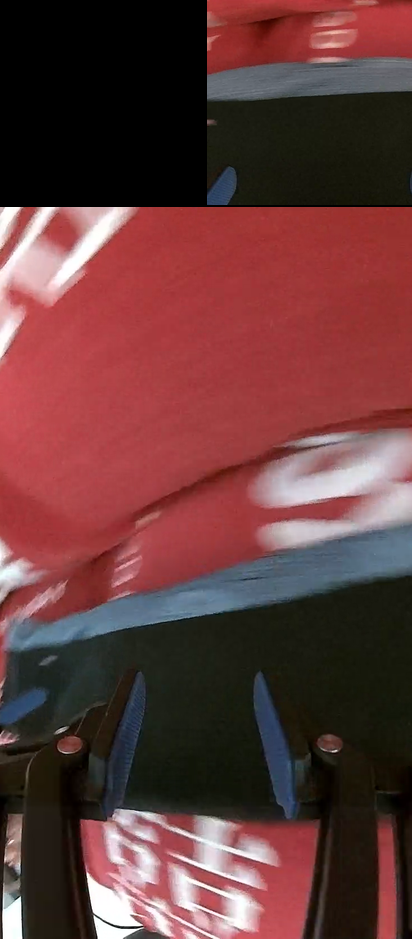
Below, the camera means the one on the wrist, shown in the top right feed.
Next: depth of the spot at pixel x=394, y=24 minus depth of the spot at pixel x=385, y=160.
roughly 4.8 cm

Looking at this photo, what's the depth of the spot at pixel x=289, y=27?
roughly 23.0 cm

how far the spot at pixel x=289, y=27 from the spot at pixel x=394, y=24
roughly 12.0 cm

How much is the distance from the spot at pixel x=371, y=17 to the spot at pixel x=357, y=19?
roughly 1.7 cm

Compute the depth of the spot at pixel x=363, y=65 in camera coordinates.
roughly 19.5 cm

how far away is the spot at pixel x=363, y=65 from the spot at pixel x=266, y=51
roughly 11.0 cm

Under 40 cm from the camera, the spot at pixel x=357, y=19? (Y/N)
Y

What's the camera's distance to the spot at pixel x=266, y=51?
roughly 23.2 cm

